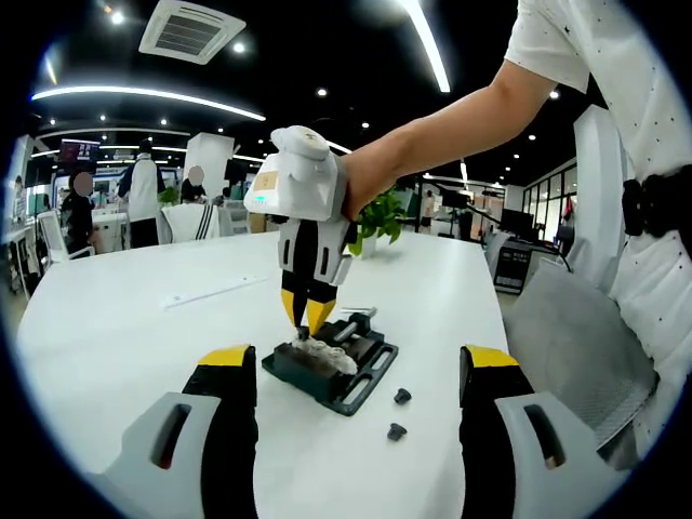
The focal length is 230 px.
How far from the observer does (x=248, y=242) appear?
0.990 metres

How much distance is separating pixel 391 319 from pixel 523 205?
710.1cm

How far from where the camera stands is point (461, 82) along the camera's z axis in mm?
2285

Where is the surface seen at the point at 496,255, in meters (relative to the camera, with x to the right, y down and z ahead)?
(1.805, 0.063, 2.481)

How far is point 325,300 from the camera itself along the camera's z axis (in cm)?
23.0

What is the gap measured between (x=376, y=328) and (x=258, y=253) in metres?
0.602

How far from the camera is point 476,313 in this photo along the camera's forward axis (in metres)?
0.473

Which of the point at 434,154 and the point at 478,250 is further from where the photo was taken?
the point at 478,250

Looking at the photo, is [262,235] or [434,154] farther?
[262,235]

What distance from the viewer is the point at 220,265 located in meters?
0.636

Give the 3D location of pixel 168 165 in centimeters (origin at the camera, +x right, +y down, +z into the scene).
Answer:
(-529.7, -241.9, 458.3)

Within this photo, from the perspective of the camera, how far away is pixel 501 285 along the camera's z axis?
103.89 inches

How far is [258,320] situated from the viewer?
14.76 inches

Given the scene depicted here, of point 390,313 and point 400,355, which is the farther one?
point 390,313

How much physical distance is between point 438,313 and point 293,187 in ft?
1.405

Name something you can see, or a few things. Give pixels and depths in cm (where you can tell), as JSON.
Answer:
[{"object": "dark bench vise", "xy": [357, 377], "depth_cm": 25.3}, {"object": "mesh chair", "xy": [584, 357]}]

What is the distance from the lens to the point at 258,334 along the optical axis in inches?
13.14

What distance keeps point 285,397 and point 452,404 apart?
200 mm
